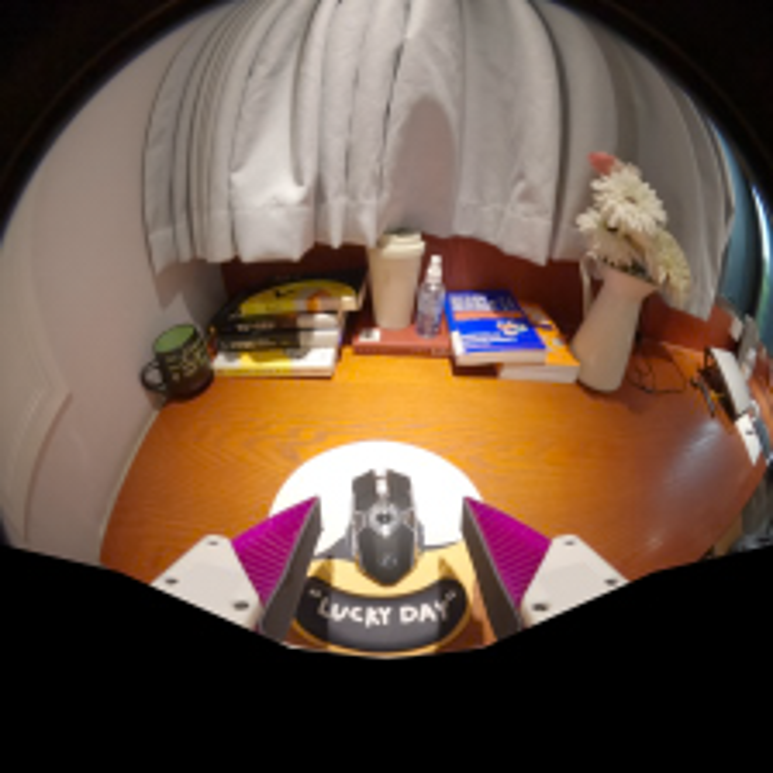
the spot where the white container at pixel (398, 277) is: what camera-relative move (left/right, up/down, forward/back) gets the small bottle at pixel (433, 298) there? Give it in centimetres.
left: 5.4 centimetres, up: 3.3 centimetres, back: 0.2 centimetres
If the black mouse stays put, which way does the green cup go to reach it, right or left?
right
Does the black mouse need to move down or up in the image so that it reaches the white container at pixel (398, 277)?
up
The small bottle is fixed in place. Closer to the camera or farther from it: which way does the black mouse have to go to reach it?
farther
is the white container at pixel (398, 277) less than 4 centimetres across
no
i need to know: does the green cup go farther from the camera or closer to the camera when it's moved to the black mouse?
closer
